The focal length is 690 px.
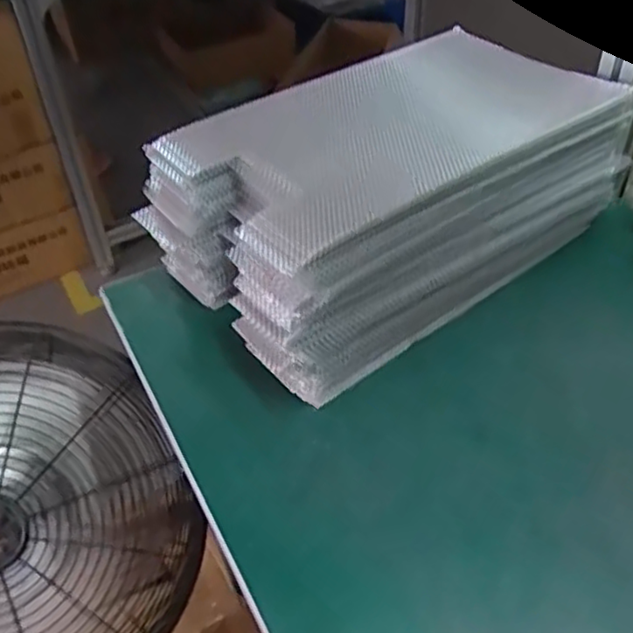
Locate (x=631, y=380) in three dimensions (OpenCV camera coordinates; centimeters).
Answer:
(24.6, 5.0, 53.9)

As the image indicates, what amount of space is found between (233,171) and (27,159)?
1.296 metres

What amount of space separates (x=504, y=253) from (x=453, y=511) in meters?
0.230

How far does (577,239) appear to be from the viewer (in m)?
0.633

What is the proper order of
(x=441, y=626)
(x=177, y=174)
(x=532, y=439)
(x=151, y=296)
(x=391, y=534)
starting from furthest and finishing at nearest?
1. (x=151, y=296)
2. (x=177, y=174)
3. (x=532, y=439)
4. (x=391, y=534)
5. (x=441, y=626)

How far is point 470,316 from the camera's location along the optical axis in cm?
58.2

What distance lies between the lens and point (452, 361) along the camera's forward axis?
1.799ft

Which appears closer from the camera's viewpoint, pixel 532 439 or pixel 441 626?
pixel 441 626

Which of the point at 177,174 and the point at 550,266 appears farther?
the point at 550,266

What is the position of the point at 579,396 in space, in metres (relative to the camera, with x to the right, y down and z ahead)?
(0.202, 0.062, 0.530)

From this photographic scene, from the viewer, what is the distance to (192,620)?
36.76 inches

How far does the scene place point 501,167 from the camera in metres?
0.517

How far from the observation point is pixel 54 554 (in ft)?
2.448

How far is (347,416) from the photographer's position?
1.653ft

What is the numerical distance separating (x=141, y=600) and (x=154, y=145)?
0.539 metres

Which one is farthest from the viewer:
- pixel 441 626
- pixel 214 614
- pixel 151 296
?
pixel 214 614

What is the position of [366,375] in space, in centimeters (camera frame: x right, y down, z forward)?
(3.9, 4.5, 52.9)

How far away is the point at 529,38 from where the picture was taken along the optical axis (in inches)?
74.12

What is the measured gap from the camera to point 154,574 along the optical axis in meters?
0.811

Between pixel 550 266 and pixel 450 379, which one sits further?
pixel 550 266

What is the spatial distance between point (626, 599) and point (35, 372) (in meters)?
0.629

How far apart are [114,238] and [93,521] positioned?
1.212 metres

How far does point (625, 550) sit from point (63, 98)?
1477 millimetres
